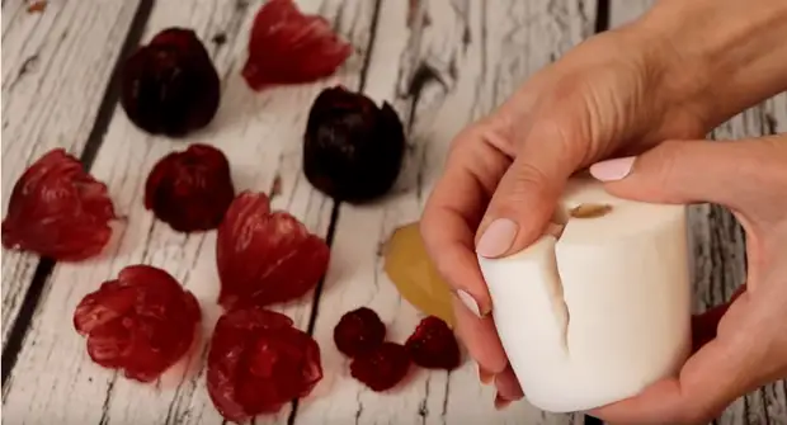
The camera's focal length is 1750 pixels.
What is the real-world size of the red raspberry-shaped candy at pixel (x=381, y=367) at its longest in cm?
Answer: About 2.1 cm.
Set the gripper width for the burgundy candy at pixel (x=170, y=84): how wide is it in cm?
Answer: About 3.9 cm.
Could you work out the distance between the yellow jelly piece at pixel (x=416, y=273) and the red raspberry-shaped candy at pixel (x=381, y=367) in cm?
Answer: About 4.8 cm.
